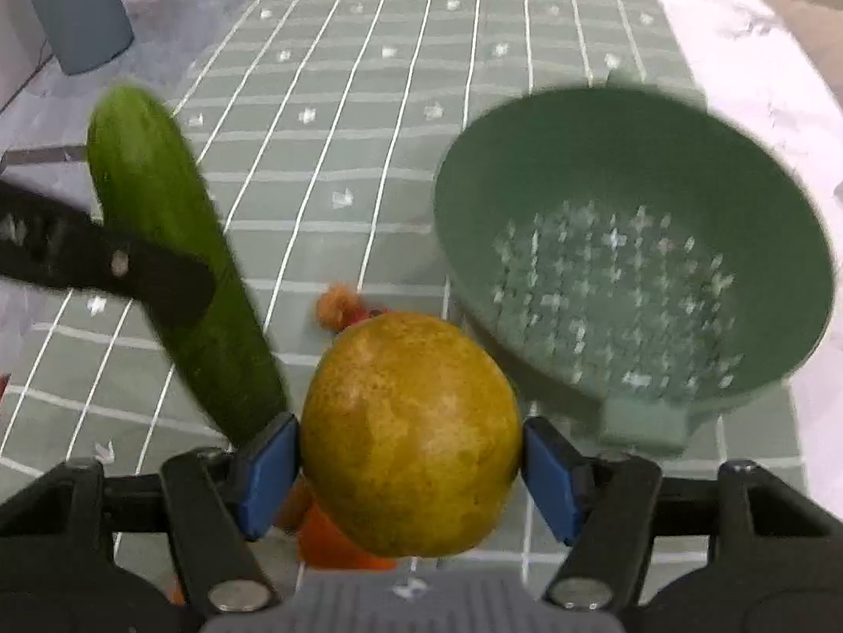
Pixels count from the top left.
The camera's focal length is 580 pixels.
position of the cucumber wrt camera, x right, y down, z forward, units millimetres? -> (-69, -22, 149)
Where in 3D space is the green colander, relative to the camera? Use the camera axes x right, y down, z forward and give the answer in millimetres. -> (136, -25, 332)
